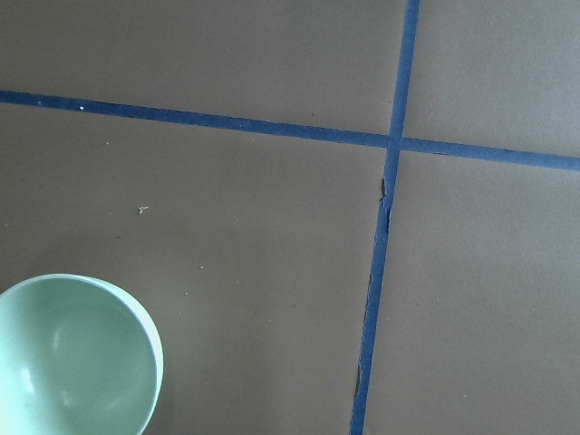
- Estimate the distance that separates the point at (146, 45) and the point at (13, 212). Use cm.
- approximately 17.1 cm
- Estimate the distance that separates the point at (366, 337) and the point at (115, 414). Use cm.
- approximately 20.1 cm
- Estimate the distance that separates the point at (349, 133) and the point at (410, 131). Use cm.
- approximately 4.7 cm
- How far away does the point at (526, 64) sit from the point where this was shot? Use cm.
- approximately 32.5 cm
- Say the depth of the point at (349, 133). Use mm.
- approximately 329 mm
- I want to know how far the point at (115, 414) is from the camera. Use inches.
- approximately 12.5 in
